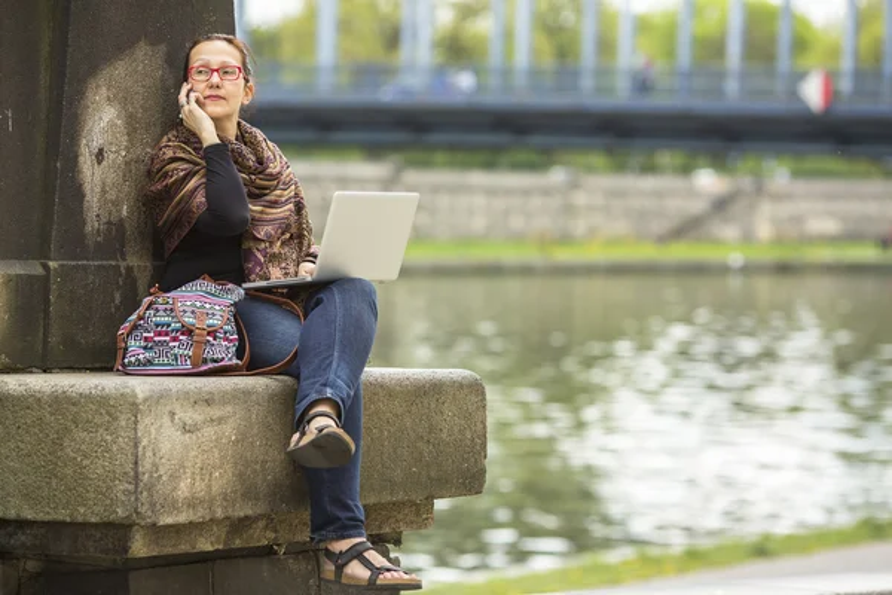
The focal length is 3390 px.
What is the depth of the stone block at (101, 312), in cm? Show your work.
Edge pixels: (47, 266), (154, 266)
Actual size ≈ 29.3 cm
Size in the image = 154 − 47 = 107 px
Distance = focal length × actual size ÷ size in the image = 3390 × 29.3 ÷ 107 = 928.3 cm
